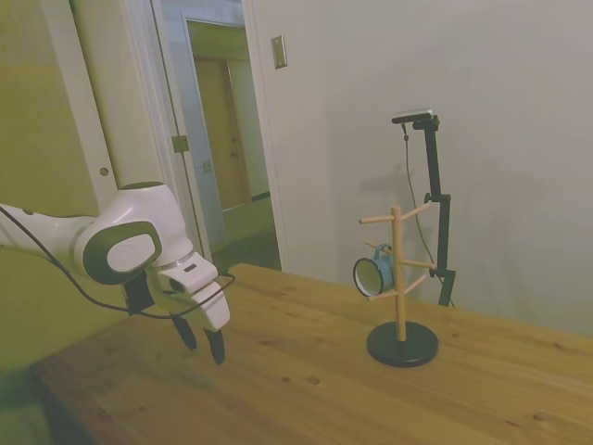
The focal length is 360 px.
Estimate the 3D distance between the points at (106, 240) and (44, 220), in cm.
12.9
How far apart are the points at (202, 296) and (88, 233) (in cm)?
19.0
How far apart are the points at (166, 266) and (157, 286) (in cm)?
4.8
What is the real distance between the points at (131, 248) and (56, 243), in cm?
13.5
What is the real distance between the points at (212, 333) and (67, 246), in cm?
27.0
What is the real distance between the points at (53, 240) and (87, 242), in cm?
9.9
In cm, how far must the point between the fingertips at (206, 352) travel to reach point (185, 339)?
4.9
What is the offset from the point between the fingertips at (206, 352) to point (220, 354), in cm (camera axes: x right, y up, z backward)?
3.5, 1.0, 3.7
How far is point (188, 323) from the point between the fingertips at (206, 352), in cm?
6.7
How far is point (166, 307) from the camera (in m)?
0.693
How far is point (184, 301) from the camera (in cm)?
63.6
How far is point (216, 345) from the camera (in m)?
0.657
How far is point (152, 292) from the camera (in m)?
0.708
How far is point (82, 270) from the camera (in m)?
0.519
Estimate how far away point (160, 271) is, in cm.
59.6
